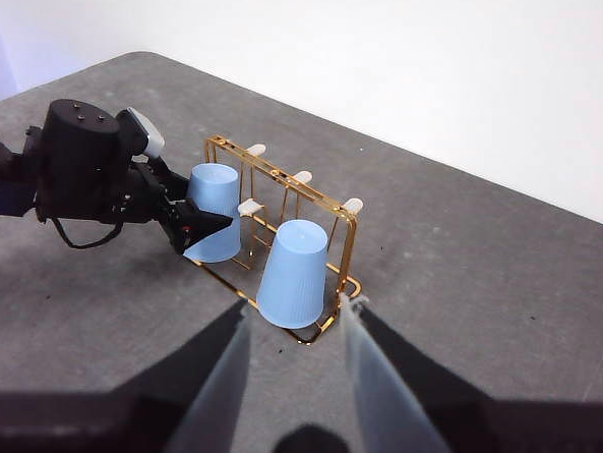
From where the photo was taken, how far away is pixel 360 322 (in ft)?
0.373

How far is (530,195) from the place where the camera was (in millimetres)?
822

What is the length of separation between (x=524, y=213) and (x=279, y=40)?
1.845 feet

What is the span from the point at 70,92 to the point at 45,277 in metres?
0.489

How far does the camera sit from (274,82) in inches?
38.38

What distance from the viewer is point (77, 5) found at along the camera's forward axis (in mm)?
1139

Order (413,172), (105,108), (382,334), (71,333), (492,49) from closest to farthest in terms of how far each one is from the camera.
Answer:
(382,334)
(71,333)
(492,49)
(413,172)
(105,108)

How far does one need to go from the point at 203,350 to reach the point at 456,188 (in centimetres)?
78.4

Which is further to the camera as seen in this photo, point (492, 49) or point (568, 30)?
point (492, 49)

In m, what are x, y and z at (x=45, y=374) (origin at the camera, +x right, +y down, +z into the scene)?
(-0.277, 0.160, 0.503)

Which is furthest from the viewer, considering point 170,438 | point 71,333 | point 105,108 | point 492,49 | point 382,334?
point 105,108

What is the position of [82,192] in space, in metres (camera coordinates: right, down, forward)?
(-0.209, -0.032, 0.442)

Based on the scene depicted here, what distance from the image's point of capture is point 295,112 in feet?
3.151

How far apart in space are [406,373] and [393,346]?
0.011m

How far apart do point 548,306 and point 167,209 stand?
1.712ft

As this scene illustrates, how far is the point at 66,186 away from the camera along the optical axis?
16.99 inches

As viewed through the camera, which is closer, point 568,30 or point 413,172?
point 568,30

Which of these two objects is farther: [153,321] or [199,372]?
[153,321]

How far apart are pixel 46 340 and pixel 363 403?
52.8 cm

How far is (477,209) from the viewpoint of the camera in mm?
779

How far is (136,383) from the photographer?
0.084 meters

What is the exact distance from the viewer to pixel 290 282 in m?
0.485

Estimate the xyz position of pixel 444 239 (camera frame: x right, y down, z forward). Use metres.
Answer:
(0.224, 0.021, 0.716)
